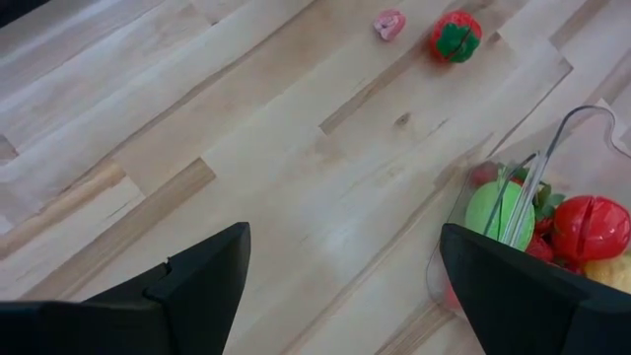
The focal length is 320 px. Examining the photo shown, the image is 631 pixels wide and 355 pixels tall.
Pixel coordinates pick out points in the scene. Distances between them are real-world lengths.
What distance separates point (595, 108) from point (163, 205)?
0.45m

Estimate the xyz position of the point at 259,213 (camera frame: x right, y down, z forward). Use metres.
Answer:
(-0.049, 0.027, 0.268)

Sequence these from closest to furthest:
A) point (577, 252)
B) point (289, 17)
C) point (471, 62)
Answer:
point (577, 252)
point (289, 17)
point (471, 62)

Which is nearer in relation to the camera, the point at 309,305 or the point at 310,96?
the point at 309,305

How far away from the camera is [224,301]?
83 millimetres

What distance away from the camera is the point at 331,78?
0.30 m

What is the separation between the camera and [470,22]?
0.28 m

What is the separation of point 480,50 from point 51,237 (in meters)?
0.42

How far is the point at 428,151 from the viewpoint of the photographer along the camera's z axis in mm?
302

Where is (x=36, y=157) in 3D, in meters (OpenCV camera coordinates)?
(-0.220, -0.019, 0.247)

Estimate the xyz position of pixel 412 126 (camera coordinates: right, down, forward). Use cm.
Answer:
(9.0, -5.2, 30.4)

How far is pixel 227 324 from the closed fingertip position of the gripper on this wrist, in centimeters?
4.6

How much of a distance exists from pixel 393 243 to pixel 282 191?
0.354 feet

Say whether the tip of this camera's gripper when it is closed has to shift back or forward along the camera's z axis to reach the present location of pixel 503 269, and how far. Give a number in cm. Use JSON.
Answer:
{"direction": "back", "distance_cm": 3.4}

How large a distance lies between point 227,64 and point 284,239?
162 millimetres

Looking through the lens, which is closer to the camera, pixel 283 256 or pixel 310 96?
pixel 283 256

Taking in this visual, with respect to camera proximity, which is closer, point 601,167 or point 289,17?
point 289,17

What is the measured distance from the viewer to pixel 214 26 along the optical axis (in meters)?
0.29

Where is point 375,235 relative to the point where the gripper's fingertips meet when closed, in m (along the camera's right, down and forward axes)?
(0.040, 0.029, 0.171)

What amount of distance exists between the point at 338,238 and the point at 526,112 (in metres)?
0.24

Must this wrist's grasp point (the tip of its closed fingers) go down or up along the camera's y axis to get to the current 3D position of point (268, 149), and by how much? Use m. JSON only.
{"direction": "up", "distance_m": 0.046}

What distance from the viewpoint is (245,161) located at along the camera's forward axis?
0.27 m

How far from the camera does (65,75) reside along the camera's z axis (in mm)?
261

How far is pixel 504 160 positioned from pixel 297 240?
0.715ft

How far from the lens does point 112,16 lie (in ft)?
0.90

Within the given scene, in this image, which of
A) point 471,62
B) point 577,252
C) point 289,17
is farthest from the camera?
point 471,62

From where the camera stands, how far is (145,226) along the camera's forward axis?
252 mm
